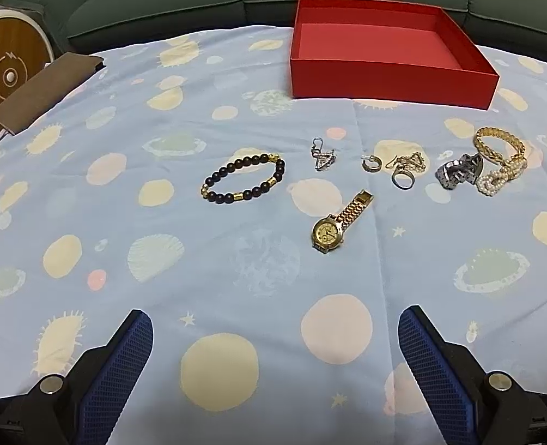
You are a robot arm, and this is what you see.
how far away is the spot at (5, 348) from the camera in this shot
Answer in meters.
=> approx. 0.212 m
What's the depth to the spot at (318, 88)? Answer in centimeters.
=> approx. 34.6 cm
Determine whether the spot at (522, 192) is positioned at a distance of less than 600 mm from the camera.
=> yes
